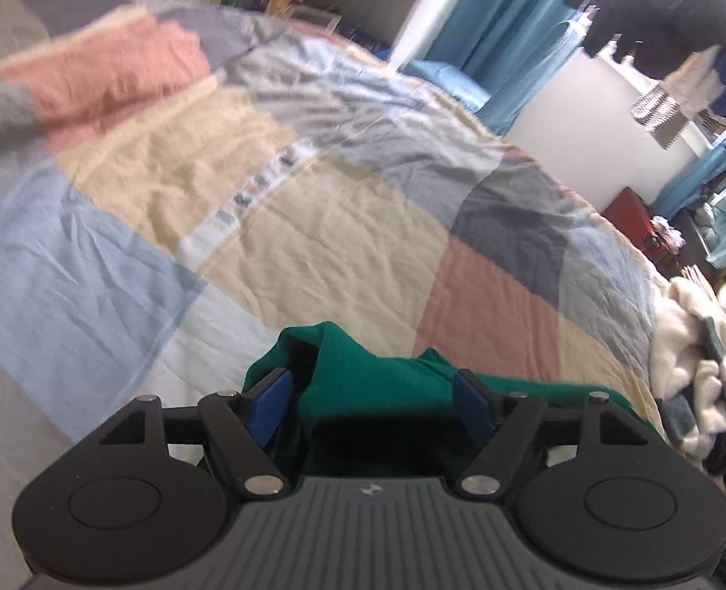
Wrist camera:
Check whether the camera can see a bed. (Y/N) Y
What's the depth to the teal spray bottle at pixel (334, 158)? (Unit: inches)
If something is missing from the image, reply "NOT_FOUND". NOT_FOUND
